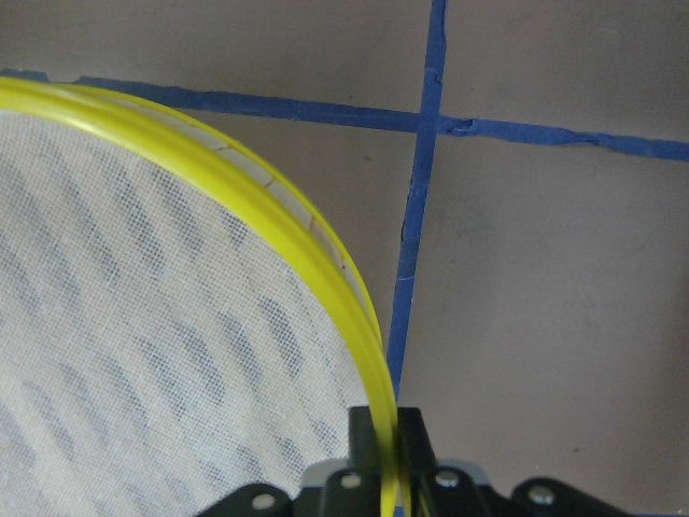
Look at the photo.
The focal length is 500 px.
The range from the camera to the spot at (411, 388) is 295 millimeters.
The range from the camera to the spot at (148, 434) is 175 millimeters.
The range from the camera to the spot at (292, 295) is 156 millimeters.
